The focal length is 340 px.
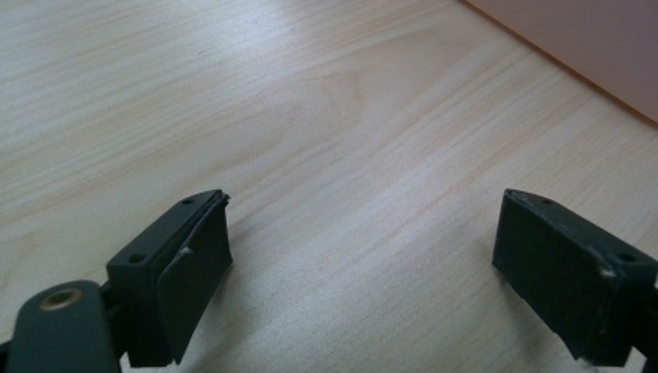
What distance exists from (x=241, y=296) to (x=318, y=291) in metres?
0.022

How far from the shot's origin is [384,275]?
100mm

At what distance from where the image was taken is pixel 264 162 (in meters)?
0.119

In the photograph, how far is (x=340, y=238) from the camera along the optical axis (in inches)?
4.17

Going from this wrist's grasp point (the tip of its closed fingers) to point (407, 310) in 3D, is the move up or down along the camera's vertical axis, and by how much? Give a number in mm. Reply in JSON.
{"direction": "down", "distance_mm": 28}

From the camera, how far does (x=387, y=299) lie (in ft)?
0.319

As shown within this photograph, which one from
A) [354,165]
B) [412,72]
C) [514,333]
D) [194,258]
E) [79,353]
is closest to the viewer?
[79,353]

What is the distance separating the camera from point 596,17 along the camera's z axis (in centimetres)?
12.2

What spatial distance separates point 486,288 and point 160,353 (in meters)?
0.086

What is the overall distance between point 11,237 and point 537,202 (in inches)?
5.96

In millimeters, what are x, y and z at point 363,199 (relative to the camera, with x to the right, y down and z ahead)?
(12, 4, 112)

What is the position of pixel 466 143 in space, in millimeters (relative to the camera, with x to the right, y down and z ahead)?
(50, -16, 123)

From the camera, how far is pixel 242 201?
0.112 meters

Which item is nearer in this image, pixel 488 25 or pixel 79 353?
pixel 79 353

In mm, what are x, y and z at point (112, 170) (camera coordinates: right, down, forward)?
(-76, -6, 117)

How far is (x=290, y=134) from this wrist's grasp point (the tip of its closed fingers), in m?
0.038

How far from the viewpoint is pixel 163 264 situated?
0.205 feet

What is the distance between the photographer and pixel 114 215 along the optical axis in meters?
0.109

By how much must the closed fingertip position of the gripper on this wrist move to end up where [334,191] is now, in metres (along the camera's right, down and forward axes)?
(-0.008, -0.006, 0.000)

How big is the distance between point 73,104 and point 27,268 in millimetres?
65

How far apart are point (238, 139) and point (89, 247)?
0.058 meters

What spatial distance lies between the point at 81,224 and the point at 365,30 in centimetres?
13.5

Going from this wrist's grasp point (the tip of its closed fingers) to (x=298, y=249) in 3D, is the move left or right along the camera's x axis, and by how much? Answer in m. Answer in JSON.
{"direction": "left", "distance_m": 0.019}

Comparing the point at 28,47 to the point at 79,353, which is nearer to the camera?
the point at 79,353

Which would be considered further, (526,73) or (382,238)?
(526,73)

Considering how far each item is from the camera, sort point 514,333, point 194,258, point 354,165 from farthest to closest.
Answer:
1. point 354,165
2. point 514,333
3. point 194,258

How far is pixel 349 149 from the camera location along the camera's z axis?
122 millimetres
